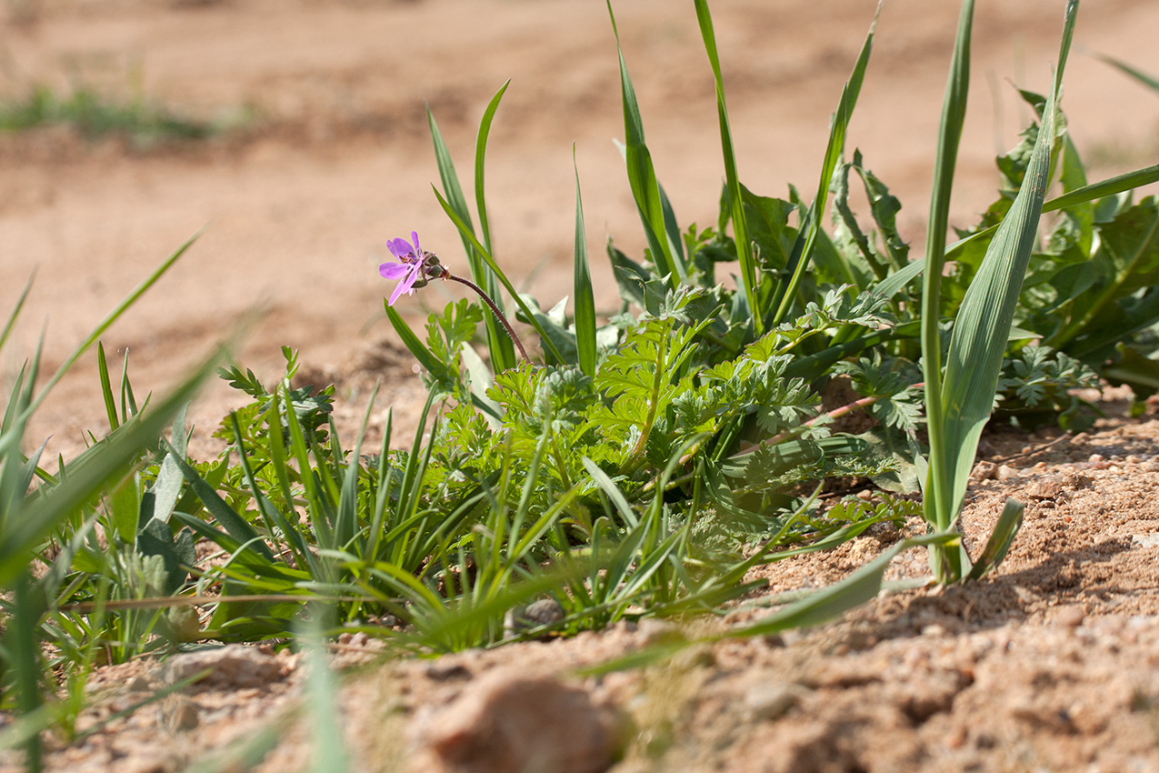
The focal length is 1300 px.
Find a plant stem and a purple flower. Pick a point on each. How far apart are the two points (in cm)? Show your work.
Plant stem: pixel (493, 311), depth: about 25.6 cm
Purple flower: pixel (404, 266), depth: about 24.3 cm
Offset in the image plane: about 1.7 cm
Depth offset = 25.6 - 24.3 = 1.3 cm
Straight-line distance = sqrt(offset in the image plane^2 + depth offset^2) = sqrt(1.7^2 + 1.3^2) = 2.1 cm
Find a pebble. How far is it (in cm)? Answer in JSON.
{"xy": [224, 667], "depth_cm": 20.1}
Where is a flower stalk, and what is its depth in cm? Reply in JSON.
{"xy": [429, 269], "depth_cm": 24.1}
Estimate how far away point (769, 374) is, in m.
0.23
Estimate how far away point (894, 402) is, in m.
0.24
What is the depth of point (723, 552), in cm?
22.4
